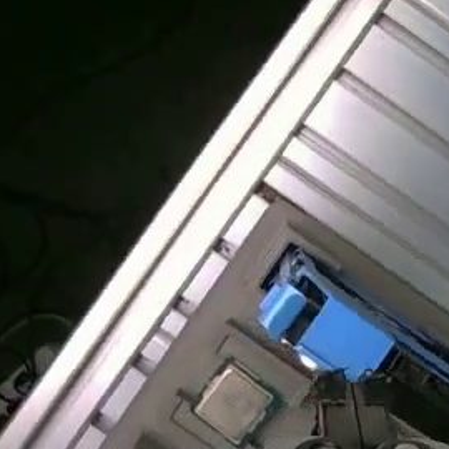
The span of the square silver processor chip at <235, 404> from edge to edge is 3 centimetres.
